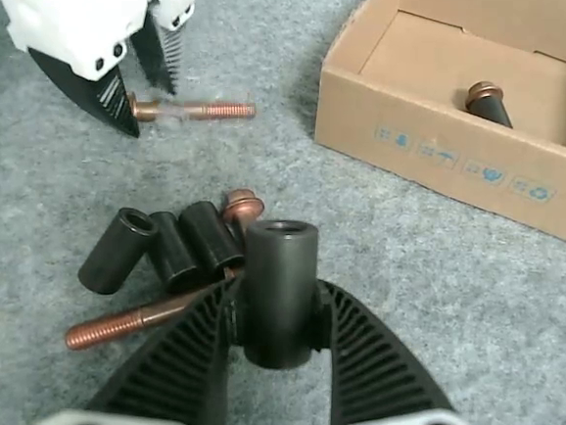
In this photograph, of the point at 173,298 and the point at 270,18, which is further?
the point at 270,18

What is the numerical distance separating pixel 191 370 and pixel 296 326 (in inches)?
1.35

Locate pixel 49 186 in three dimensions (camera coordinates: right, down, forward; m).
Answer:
(-0.113, -0.013, 0.221)

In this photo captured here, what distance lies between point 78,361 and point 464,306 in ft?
0.523

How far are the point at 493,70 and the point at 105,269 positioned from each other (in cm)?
25.6

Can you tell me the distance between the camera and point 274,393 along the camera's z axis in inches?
6.67

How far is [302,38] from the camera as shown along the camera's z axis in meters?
0.295

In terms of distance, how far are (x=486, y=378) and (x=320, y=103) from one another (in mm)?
142

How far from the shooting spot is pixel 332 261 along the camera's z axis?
20.1 cm

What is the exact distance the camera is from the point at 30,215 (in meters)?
0.211

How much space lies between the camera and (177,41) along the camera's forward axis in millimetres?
229

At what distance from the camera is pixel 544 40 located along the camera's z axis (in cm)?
28.0

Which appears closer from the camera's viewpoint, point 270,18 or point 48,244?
point 48,244

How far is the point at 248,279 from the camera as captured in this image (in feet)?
0.387

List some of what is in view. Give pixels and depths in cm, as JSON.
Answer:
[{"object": "copper bolt", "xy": [191, 110], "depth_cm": 25.2}, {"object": "black sleeve", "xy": [279, 283], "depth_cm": 11.3}]

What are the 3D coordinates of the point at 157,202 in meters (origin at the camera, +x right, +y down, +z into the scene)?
(-0.061, -0.005, 0.217)

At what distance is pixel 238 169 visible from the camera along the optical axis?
0.752 feet

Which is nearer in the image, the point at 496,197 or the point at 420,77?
the point at 496,197
